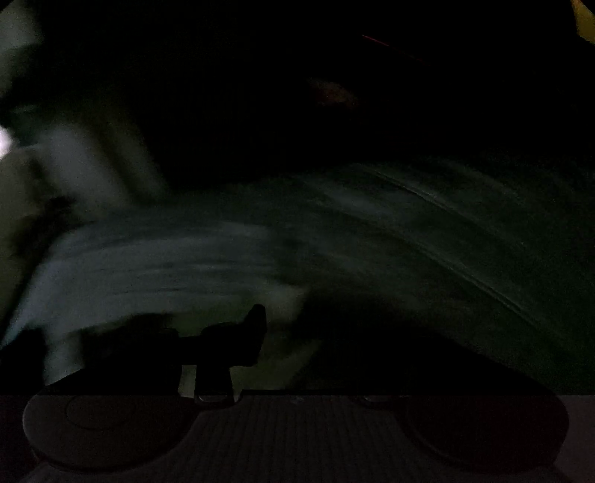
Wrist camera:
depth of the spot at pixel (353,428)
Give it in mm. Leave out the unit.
45
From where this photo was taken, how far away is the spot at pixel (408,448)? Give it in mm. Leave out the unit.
38
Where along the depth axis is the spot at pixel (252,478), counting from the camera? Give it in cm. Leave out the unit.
3.3
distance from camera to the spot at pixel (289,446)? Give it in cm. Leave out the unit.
4.1
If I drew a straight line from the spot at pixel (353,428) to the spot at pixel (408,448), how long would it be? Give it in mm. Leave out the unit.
12
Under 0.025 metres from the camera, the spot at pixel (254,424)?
no
